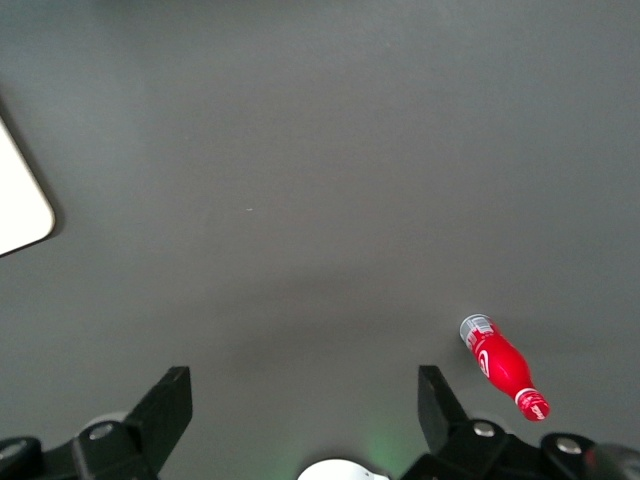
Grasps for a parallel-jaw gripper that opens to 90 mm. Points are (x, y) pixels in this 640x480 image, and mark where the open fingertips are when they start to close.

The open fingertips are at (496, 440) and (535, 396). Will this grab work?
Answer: No

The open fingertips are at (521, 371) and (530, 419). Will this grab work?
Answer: Yes

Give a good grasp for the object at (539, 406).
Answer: [[500, 415], [542, 370]]

